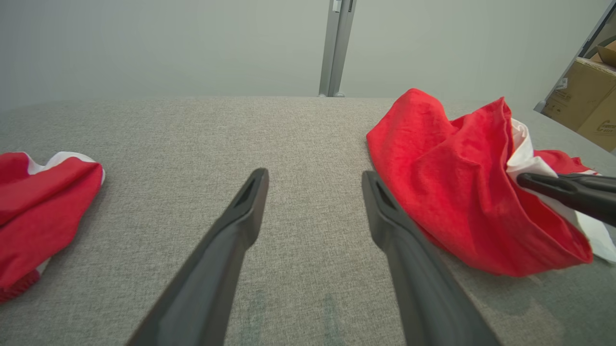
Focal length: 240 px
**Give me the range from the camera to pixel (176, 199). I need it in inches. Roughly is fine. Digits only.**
8

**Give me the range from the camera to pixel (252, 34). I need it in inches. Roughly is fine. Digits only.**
21

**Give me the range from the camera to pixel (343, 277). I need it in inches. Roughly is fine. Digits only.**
7

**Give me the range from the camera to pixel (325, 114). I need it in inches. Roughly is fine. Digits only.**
13

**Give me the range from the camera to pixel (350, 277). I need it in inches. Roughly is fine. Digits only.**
7

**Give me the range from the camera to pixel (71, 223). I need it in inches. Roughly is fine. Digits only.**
6

